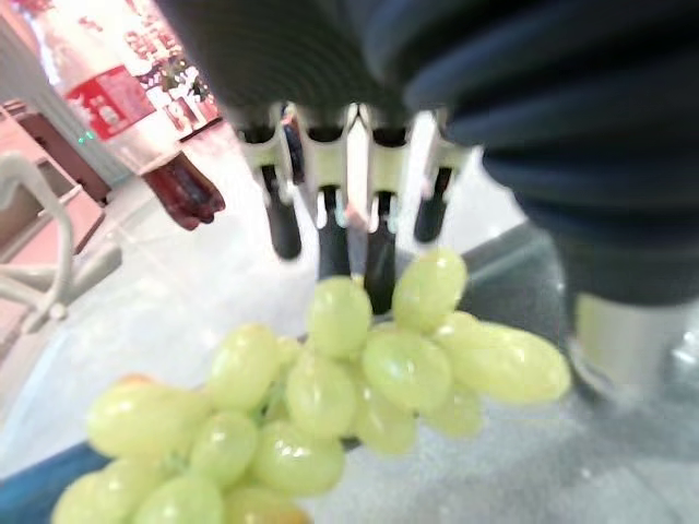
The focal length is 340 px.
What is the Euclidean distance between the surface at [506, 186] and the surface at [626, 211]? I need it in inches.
0.8 in
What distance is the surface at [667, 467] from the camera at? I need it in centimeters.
9.7 cm
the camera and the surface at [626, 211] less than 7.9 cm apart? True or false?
true
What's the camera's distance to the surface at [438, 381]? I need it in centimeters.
8.7 cm
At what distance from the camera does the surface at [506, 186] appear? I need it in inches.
2.8 in
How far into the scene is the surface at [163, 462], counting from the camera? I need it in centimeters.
8.9 cm
